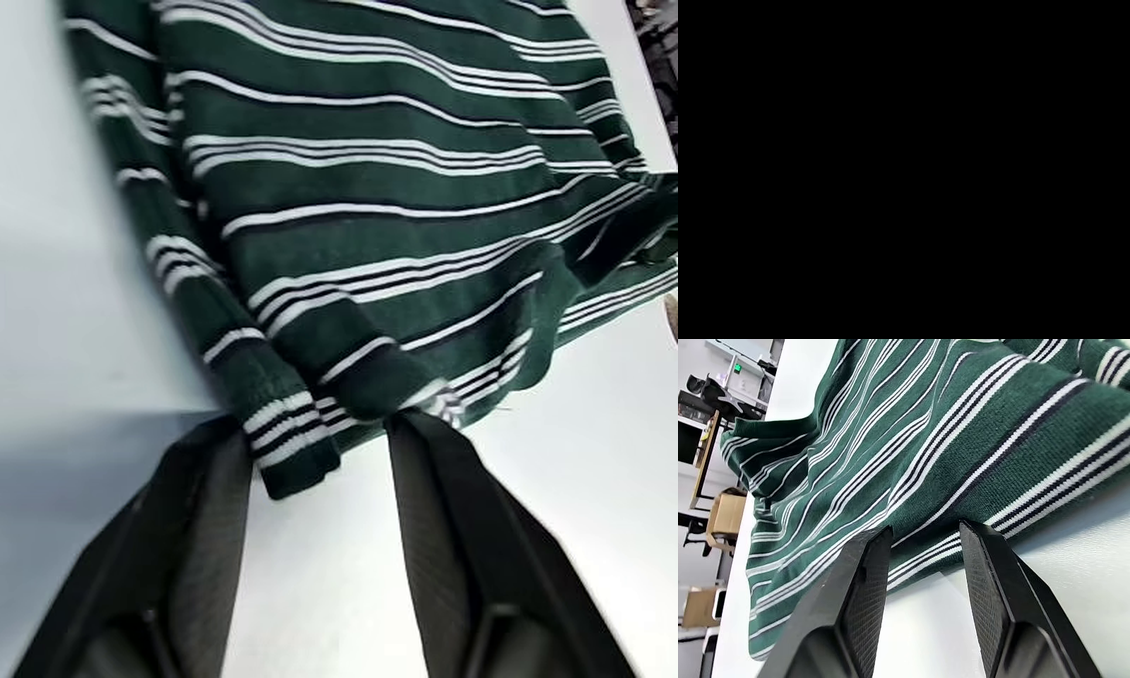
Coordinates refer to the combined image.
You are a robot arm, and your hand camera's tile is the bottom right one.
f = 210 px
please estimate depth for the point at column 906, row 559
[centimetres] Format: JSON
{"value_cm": 11.6}
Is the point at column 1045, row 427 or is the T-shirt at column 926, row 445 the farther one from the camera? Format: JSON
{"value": "T-shirt at column 926, row 445"}
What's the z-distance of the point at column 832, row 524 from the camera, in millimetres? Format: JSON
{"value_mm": 173}
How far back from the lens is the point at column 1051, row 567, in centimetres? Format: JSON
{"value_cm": 8.0}
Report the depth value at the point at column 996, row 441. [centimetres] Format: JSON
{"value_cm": 8.0}
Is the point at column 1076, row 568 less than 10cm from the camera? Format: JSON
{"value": true}
